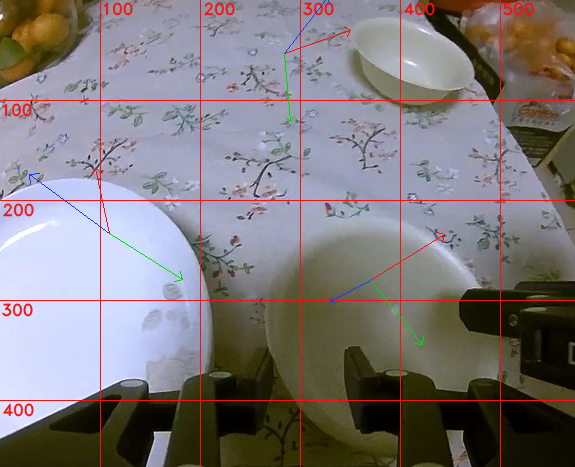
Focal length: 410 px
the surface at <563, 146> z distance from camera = 68.0 cm
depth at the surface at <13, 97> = 27.3 cm
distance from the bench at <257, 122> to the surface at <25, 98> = 20.3 cm
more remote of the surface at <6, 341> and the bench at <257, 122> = the bench at <257, 122>
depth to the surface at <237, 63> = 32.3 cm
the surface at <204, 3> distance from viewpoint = 38.0 cm
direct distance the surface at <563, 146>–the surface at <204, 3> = 72.7 cm
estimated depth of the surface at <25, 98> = 27.4 cm
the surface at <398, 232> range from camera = 18.2 cm
